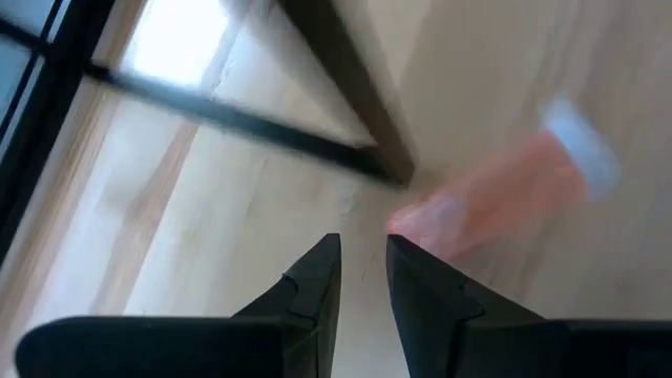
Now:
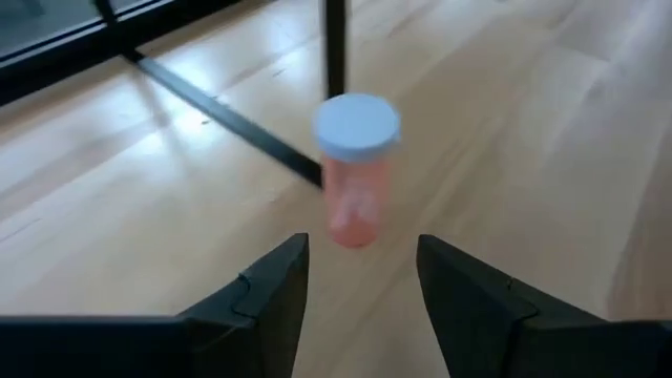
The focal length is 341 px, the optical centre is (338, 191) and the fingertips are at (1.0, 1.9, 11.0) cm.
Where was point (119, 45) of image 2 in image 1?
[75, 63]
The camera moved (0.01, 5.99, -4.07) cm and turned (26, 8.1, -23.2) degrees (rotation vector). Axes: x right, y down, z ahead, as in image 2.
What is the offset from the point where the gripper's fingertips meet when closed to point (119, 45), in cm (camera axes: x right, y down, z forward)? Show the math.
Same point in image 1: (75, 63)
Lens distortion: small
Without the rotation = (75, 63) rotated by (-26, -8.1, 23.2) degrees = (75, 116)
Disparity in y = 116 − 45 = 71 px
Pixels from centre = 116 − 191 = -75 px
Depth = (focal length × move down − pixels from centre × move ahead) / disparity = (341 × 5.99 − (-75) × (-4.07)) / 71 = (2042.59 − 305.25) / 71 = 1737.34 / 71 = 24.5 cm
Right of the camera ≈ -16.0 cm
Down from the camera ≈ -10.6 cm
From the fingertips = (right, down, depth) − fingertips = (-16.0, -10.6, 24.5) − (1.0, 1.9, 11.0) = (-17.0, -12.5, 13.5) cm
Would the fingertips close on that exact spot? no
